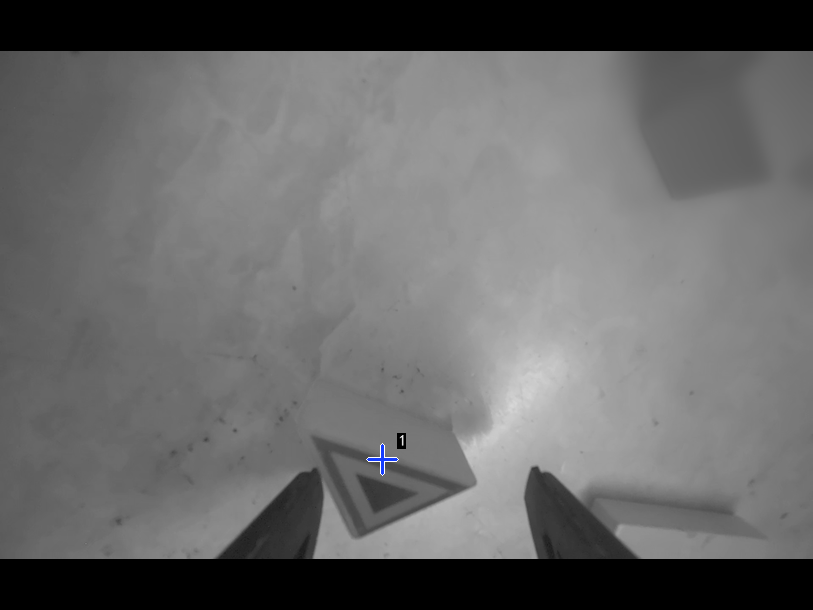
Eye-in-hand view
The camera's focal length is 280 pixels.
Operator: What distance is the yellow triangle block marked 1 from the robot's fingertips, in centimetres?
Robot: 2.8 centimetres
